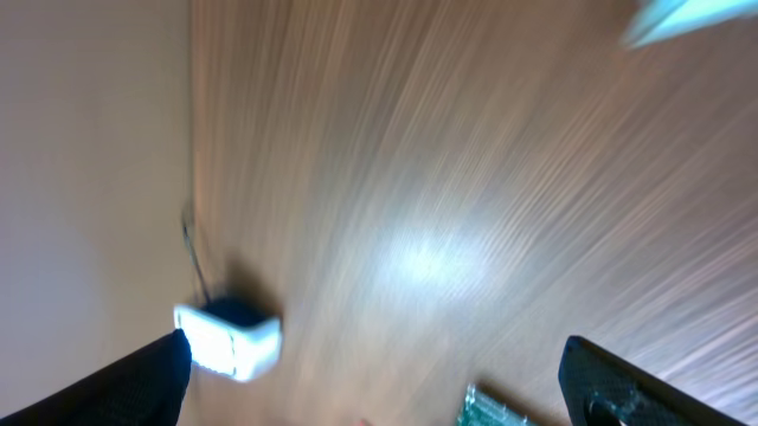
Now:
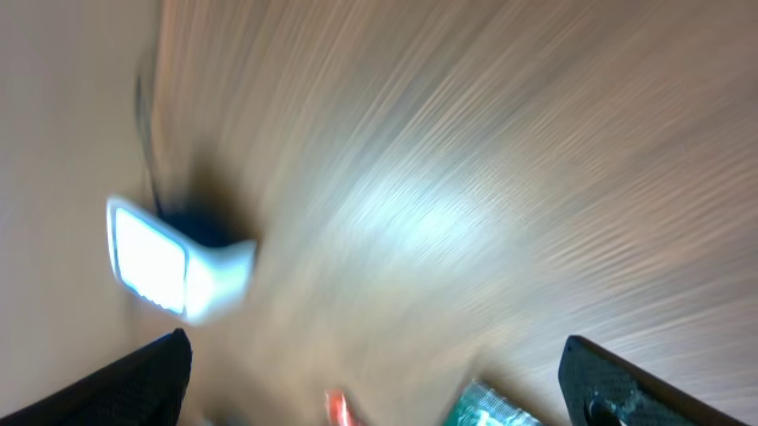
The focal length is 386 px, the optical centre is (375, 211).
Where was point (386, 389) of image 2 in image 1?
[397, 413]
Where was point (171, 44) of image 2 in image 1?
[200, 192]
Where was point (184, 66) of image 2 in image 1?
[211, 205]
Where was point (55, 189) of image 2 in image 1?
[134, 307]
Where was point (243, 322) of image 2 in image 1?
[284, 384]
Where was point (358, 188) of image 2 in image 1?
[337, 267]
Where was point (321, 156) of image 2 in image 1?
[310, 250]
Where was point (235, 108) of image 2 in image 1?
[249, 227]
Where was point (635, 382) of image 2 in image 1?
on the gripper
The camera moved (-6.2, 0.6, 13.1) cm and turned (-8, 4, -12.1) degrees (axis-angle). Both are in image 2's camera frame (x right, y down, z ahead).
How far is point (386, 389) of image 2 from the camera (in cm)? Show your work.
Same point in image 1: (397, 413)
Lens distortion: small
With the camera's turn undone = (397, 413) rotated by (8, -4, 12.1) degrees = (335, 347)
Parallax in x = 335 - 386 = -51 px
Pixels from centre = 335 - 375 = -40 px
Depth = (focal length * move right - pixels from centre * move ahead) / parallax = (386 * (-6.2) - (-40) * 13.1) / (-51) = (-2393.2 - (-524)) / (-51) = -1869.2 / (-51) = 36.7 cm
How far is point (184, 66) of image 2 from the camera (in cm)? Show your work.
Same point in image 1: (211, 205)
Lens distortion: small
With the camera's turn undone = (211, 205) rotated by (8, -4, 12.1) degrees = (186, 111)
Parallax in y = 111 - 66 = 45 px
Pixels from centre = 111 - 211 = -100 px
Depth = (focal length * move down - pixels from centre * move ahead) / parallax = (386 * 0.6 - (-100) * 13.1) / 45 = (231.6 - (-1310)) / 45 = 1541.6 / 45 = 34.3 cm
